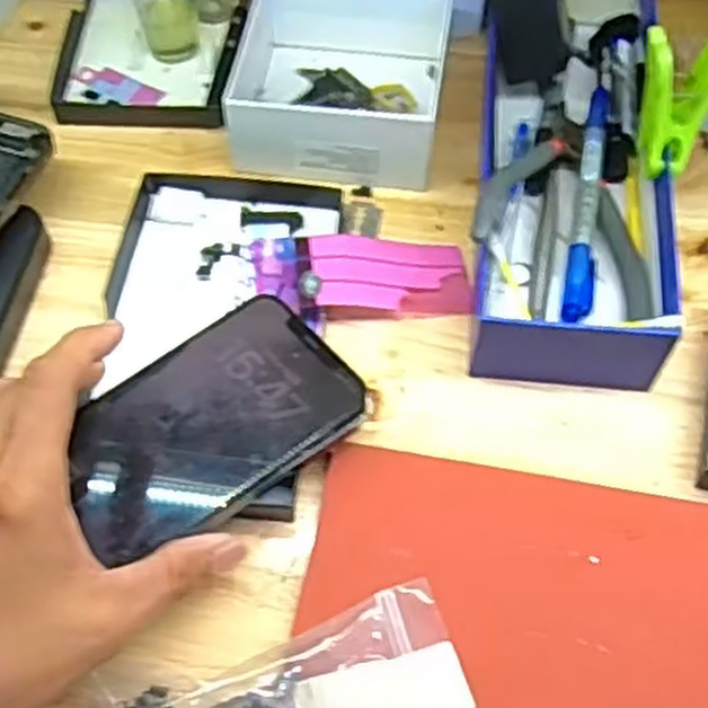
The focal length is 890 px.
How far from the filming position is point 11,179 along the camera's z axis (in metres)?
0.426

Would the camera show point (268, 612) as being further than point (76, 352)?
Yes

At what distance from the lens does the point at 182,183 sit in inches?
18.03

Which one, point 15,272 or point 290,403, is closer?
point 290,403

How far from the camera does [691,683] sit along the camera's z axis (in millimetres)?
324

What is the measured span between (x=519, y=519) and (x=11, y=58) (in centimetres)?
39.4

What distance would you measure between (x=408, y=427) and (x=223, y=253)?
0.132m

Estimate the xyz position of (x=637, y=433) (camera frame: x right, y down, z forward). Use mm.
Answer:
(121, 35, 388)

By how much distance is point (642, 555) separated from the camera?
1.156ft

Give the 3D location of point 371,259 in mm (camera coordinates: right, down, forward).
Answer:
(8, -44, 434)

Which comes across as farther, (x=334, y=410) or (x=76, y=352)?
(x=334, y=410)

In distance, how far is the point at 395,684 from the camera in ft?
0.958

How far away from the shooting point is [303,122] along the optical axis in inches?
17.52

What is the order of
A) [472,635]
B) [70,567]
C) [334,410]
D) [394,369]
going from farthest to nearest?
[394,369]
[334,410]
[472,635]
[70,567]

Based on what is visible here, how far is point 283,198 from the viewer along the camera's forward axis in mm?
462

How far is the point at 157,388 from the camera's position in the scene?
37.3 centimetres

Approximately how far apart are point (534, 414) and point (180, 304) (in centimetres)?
17.1

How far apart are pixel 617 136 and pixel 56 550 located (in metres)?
0.339

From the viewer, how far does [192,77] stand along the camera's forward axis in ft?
1.678

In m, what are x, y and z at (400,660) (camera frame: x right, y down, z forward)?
(0.016, 0.106, 0.298)

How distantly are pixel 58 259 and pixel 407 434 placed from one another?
0.200 meters

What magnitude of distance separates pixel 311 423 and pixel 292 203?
0.146 meters

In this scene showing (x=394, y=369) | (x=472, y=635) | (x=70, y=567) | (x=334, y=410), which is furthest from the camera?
(x=394, y=369)
